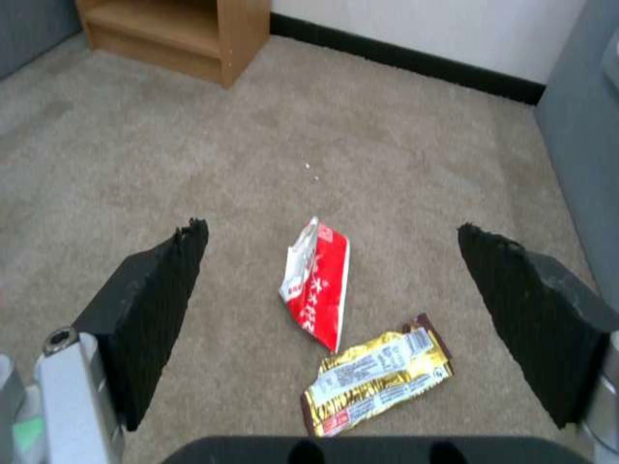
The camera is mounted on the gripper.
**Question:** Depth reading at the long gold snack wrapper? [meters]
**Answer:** The camera is 0.406 m from the long gold snack wrapper.

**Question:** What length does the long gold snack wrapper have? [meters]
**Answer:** I make the long gold snack wrapper about 0.205 m.

